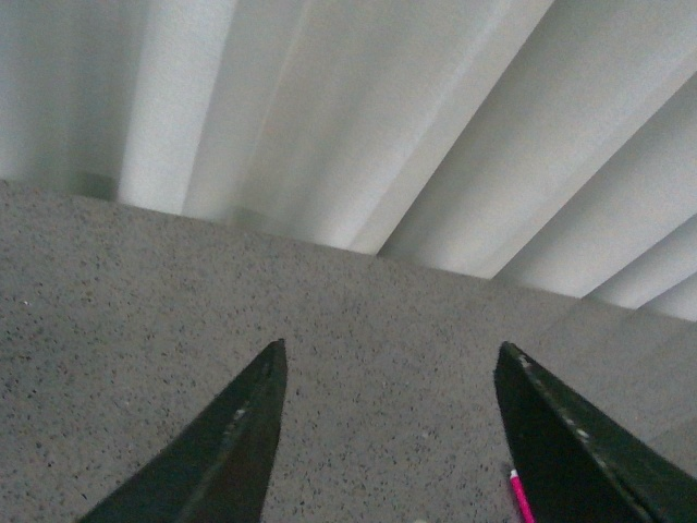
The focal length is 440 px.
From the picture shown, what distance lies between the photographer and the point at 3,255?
259 mm

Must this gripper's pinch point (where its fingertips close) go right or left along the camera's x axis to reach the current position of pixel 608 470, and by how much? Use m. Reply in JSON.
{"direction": "right", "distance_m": 0.029}

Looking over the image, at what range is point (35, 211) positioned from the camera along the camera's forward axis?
0.292 m

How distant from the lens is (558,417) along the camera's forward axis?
0.242 feet

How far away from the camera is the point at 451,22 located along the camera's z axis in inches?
11.22

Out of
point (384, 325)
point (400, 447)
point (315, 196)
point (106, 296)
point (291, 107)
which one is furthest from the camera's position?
point (315, 196)

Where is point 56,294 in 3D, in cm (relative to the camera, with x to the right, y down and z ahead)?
(-17.4, 1.6, 25.6)

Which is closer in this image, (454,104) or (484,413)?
(454,104)

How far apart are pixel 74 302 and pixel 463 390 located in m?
0.287

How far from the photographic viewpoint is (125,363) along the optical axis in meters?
0.245

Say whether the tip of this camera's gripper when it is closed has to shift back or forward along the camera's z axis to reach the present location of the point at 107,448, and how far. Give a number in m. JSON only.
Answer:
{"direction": "forward", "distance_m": 0.110}

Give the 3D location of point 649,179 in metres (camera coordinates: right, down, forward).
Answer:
(0.318, -0.094, 0.455)

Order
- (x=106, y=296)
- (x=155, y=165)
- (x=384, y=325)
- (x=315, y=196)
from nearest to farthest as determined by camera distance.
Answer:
1. (x=106, y=296)
2. (x=155, y=165)
3. (x=384, y=325)
4. (x=315, y=196)

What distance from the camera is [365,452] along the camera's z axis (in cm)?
27.5

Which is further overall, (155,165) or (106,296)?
(155,165)

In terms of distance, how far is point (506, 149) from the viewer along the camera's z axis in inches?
15.43

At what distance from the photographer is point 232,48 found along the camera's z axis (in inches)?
10.25

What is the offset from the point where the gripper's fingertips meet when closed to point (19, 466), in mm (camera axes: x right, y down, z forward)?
(-156, 67, 90)

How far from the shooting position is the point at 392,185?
0.365 meters

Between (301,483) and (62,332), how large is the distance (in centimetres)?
15.8

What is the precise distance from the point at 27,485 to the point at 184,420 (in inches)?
2.80

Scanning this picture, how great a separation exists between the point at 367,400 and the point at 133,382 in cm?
15.0

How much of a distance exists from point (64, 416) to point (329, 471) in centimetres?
14.4

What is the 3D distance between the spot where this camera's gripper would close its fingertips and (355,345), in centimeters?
23.8

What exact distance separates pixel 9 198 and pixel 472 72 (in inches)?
12.87

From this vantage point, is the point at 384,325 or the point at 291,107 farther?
the point at 384,325

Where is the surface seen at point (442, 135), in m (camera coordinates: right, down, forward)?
(0.074, -0.104, 0.341)
